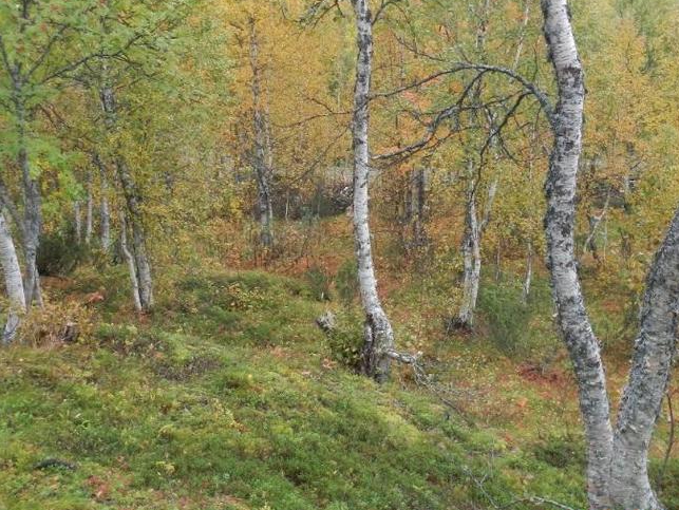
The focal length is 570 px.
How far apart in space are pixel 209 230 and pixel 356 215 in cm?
575

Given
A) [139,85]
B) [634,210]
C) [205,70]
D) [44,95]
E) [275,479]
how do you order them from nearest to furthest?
[275,479] → [44,95] → [139,85] → [205,70] → [634,210]

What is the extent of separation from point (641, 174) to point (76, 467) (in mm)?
18524

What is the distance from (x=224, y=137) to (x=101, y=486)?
18.9m

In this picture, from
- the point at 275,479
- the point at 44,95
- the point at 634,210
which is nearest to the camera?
the point at 275,479

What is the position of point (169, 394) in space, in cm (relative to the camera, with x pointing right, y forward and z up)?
(-264, 904, -213)

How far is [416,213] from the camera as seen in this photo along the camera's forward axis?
74.7 feet

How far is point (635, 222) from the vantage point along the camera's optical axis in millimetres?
18313

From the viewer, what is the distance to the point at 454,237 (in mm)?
22566

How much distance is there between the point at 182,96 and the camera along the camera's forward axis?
12.8 metres

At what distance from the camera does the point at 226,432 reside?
831 centimetres

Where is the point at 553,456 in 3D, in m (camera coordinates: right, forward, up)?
(3.81, 10.54, -3.56)

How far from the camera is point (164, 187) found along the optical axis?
48.8ft

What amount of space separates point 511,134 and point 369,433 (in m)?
8.79

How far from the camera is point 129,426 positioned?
8.06 meters

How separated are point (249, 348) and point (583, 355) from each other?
382 inches

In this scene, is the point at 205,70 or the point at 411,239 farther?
the point at 411,239

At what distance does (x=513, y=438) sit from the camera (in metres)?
11.1

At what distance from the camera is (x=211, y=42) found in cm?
1506

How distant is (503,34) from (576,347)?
1363 centimetres

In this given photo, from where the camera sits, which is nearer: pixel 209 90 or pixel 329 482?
pixel 329 482

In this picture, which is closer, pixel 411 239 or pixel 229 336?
pixel 229 336

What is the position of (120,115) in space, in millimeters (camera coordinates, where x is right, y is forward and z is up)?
(-5369, 13716, 3436)
